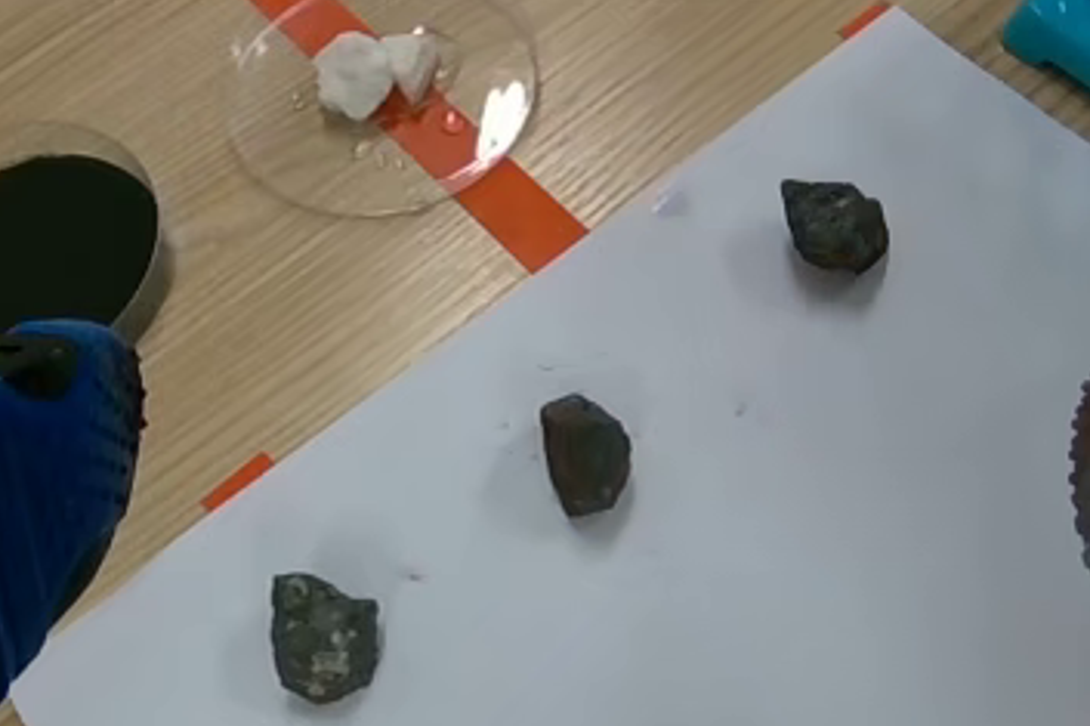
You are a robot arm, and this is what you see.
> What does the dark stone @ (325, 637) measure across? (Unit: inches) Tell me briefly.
Looks like 0.9 in.
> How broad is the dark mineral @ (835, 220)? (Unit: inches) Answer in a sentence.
It's about 1.0 in across.
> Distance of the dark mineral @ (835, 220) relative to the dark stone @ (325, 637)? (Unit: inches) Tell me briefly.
Close to 6.1 in.
